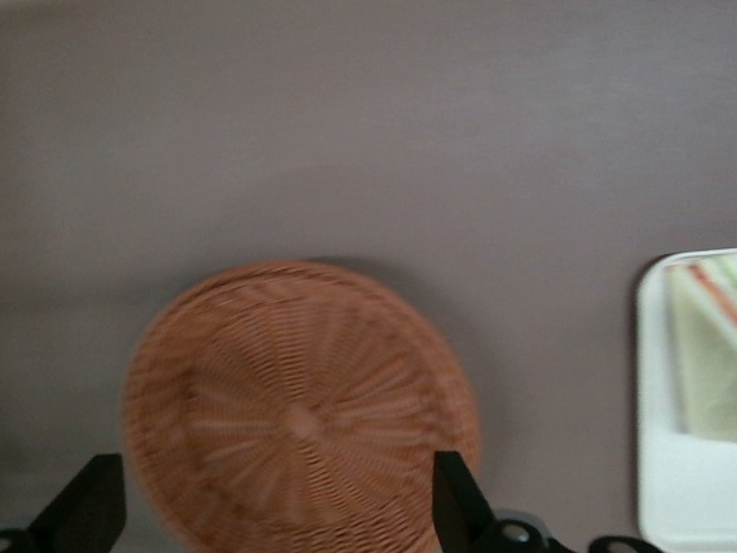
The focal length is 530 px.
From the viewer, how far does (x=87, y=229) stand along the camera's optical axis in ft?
1.527

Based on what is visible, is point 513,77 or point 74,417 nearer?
point 513,77

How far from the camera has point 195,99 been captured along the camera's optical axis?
1.429 ft

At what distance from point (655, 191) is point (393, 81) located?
22.0 cm

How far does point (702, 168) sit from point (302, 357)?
34.8 centimetres

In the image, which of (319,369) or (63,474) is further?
(63,474)

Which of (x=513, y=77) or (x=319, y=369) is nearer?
(x=513, y=77)

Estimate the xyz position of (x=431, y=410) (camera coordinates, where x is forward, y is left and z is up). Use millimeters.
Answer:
(445, -52, -112)

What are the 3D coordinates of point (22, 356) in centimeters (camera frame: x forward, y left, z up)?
(49.6, 33.4, -7.7)

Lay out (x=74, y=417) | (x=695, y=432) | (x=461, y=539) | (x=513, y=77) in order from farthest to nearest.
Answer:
(x=74, y=417) > (x=695, y=432) > (x=513, y=77) > (x=461, y=539)

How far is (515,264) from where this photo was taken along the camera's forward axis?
1.440ft

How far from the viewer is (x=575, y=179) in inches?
16.64

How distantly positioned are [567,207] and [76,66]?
42.2cm

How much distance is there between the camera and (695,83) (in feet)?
1.323

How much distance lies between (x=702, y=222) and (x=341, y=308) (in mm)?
290

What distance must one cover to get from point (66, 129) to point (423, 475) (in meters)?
0.429

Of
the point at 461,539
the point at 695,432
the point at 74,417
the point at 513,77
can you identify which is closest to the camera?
the point at 461,539

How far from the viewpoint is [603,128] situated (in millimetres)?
414

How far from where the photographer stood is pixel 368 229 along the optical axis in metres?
0.443

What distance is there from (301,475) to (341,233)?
222 millimetres

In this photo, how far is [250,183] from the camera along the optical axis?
0.444 metres

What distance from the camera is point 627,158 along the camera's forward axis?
16.41 inches

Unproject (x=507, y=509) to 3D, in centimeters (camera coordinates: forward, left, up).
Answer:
(48.2, -12.5, -21.1)
